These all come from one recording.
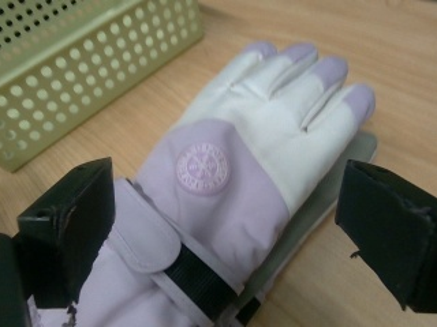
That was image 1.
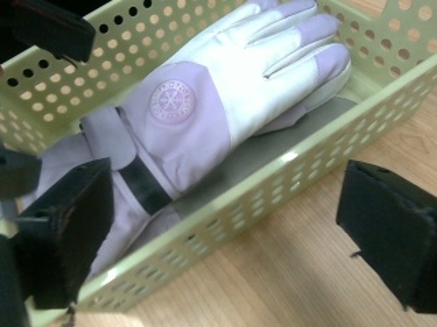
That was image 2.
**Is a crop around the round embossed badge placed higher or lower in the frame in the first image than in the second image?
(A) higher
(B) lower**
(B)

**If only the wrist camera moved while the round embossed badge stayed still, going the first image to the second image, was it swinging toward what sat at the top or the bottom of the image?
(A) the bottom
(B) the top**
(A)

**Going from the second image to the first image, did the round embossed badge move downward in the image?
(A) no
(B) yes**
(B)

